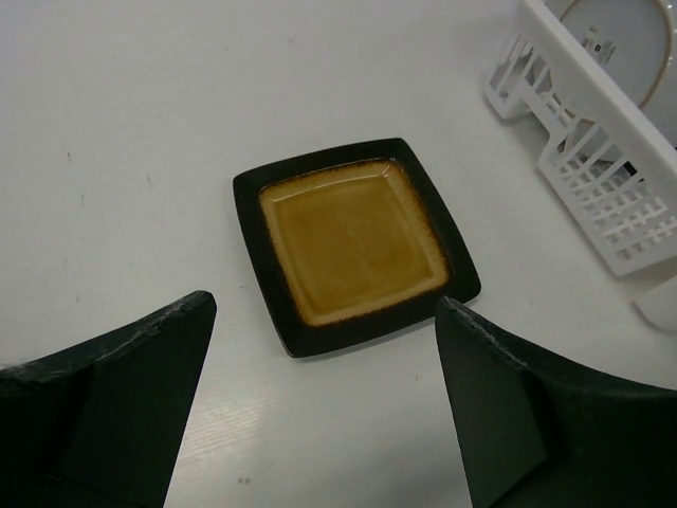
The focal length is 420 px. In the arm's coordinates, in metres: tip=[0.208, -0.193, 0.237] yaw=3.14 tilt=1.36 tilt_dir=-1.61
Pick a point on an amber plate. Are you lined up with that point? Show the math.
Amber plate: pixel (355, 246)
Spot straight below the gripper: (291, 399)
Error right in the image ≈ 0.054 m
Error up in the image ≈ 0.143 m
Image right, in the arm's axes = (cos(yaw), sin(yaw)) = (cos(3.14), sin(3.14)) = (-1.000, 0.002)
Image up, in the arm's axes = (-sin(yaw), cos(yaw)) = (-0.002, -1.000)
Move = error right × image right + error up × image up = 0.054 × (-1.000, 0.002) + 0.143 × (-0.002, -1.000) = (-0.054, -0.143) m
New position = tip + move = (0.208, -0.193) + (-0.054, -0.143) = (0.154, -0.336) m
Distance to move = √((-0.054)² + (-0.143)²) = 0.153 m
Lined up (within 0.02 m)? 0.153 ≥ 0.02, so no
